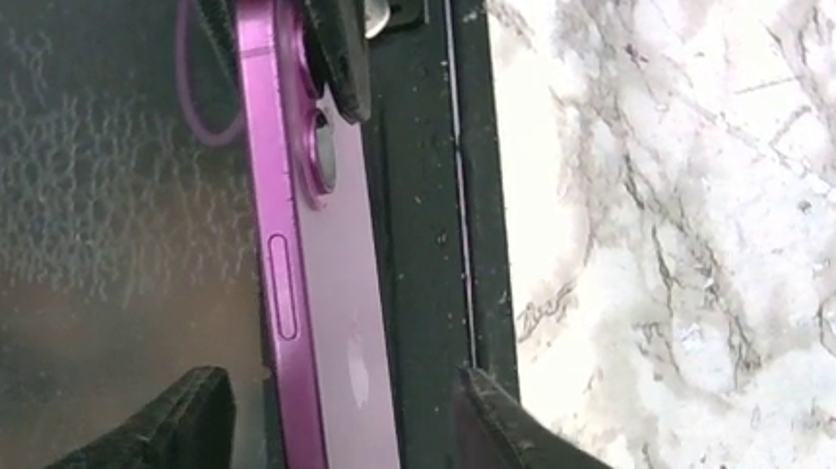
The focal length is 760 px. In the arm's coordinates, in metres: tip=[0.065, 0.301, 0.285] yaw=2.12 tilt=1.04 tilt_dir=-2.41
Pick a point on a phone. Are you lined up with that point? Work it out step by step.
Phone: pixel (324, 299)
Going straight down, the gripper lands at: (338, 384)
Offset right in the image ~ 0.003 m
Offset up in the image ~ 0.015 m
Image right, in the arm's axes = (cos(yaw), sin(yaw)) = (cos(2.12), sin(2.12)) = (-0.522, 0.853)
Image up, in the arm's axes = (-sin(yaw), cos(yaw)) = (-0.853, -0.522)
Move = offset right * image right + offset up * image up = 0.003 * (-0.522, 0.853) + 0.015 * (-0.853, -0.522) = (-0.014, -0.005) m
Goal = tip + move = (0.065, 0.301) + (-0.014, -0.005) = (0.051, 0.296) m
Distance to move = sqrt((-0.014)**2 + (-0.005)**2) = 0.015 m
Lined up (within 0.02 m)? 0.015 < 0.02, so yes
